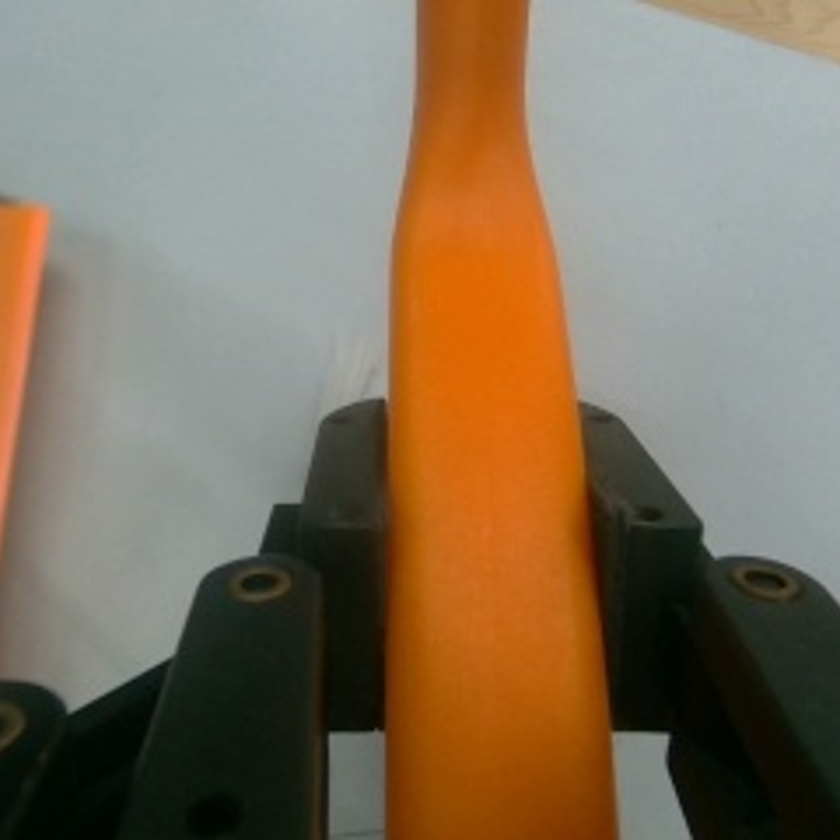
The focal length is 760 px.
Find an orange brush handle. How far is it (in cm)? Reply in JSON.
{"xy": [498, 708], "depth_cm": 7.4}
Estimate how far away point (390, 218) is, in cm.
24.4
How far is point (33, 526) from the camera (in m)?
0.189
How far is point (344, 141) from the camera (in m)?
0.266
